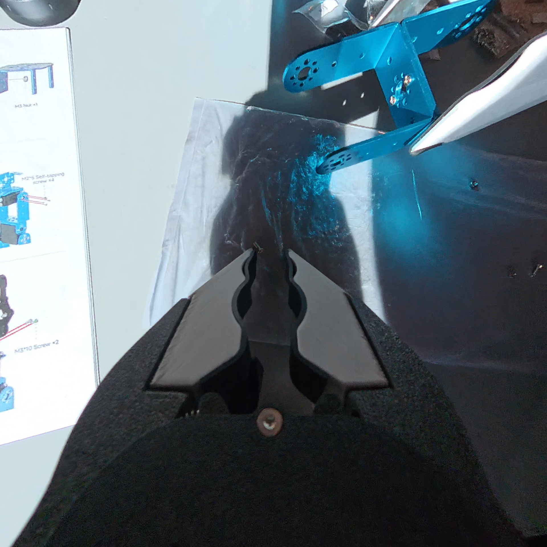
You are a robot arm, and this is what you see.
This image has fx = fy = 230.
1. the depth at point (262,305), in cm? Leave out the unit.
15
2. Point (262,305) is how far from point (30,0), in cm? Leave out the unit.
28
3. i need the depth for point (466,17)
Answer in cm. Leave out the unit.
13
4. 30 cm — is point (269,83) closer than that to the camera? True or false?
True.
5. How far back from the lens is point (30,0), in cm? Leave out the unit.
17
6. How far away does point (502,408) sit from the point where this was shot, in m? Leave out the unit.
0.15
